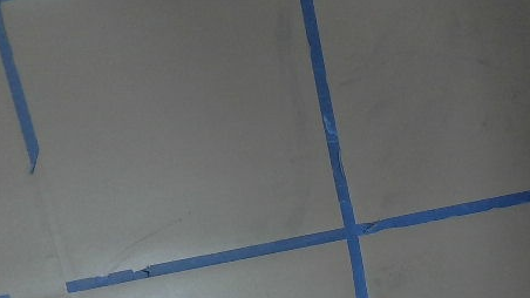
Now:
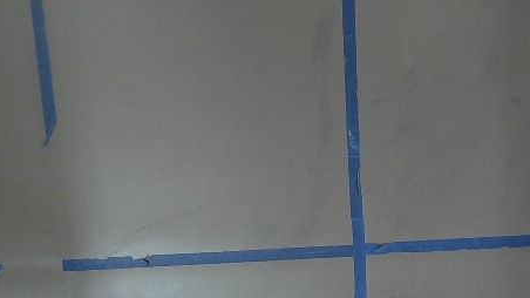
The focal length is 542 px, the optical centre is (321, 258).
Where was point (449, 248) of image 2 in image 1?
[439, 217]
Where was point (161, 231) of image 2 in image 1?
[156, 241]
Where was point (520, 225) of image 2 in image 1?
[505, 185]
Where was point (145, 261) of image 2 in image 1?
[146, 272]
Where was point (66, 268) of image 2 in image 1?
[70, 289]
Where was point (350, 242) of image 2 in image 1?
[340, 225]
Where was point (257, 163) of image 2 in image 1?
[239, 161]
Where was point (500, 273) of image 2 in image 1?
[492, 235]
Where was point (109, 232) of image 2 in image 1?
[107, 249]
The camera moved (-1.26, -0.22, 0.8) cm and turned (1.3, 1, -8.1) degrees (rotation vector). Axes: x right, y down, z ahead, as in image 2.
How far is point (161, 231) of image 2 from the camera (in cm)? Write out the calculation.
Same point in image 1: (156, 241)
Lens distortion: small
Corrected for the turn = (156, 241) rotated by (-1.3, -1, 8.1) degrees = (149, 229)
Disparity in x = 149 − 161 = -12 px
Pixels from centre = 149 − 321 = -172 px
Depth = (focal length × move right − pixels from centre × move ahead) / disparity = (542 × (-1.26) − (-172) × 0.8) / (-12) = (-682.92 − (-137.6)) / (-12) = -545.32 / (-12) = 45.4 cm
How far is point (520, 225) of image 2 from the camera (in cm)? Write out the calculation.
Same point in image 1: (505, 185)
Lens distortion: small
Corrected for the turn = (505, 185) rotated by (-1.3, -1, 8.1) degrees = (502, 224)
Disparity in x = 502 − 520 = -18 px
Pixels from centre = 502 − 321 = 181 px
Depth = (focal length × move right − pixels from centre × move ahead) / disparity = (542 × (-1.26) − 181 × 0.8) / (-18) = (-682.92 − 144.8) / (-18) = -827.72 / (-18) = 46.0 cm
